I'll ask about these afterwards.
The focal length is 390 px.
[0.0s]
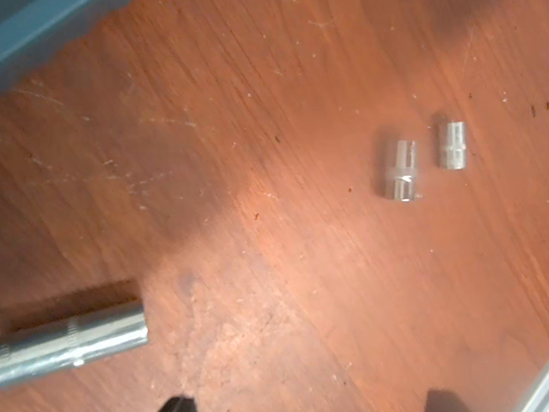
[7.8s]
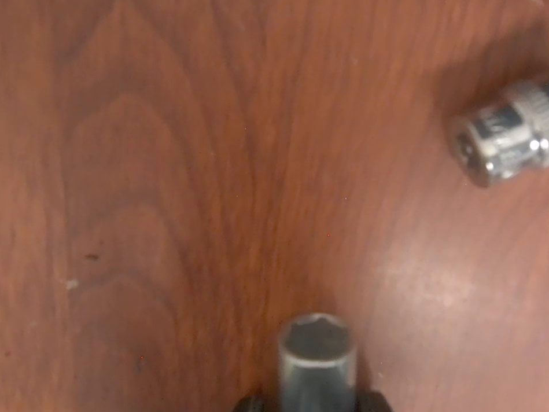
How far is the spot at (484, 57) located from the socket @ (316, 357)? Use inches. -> 2.6
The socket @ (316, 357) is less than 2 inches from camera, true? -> no
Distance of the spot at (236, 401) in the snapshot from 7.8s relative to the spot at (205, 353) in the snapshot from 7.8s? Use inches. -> 0.6
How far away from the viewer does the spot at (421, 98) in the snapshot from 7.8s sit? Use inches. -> 3.0
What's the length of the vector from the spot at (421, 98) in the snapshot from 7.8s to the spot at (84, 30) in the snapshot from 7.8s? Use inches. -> 2.6
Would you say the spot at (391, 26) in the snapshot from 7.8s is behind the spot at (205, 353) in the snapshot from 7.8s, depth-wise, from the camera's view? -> no
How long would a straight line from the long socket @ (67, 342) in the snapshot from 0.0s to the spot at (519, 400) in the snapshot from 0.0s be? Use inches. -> 10.7
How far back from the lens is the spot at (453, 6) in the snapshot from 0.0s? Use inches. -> 8.1
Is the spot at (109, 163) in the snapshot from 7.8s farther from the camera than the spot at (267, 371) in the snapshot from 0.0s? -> no
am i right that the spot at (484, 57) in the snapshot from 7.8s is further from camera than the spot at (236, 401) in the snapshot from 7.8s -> no
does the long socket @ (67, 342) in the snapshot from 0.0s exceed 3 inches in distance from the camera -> yes
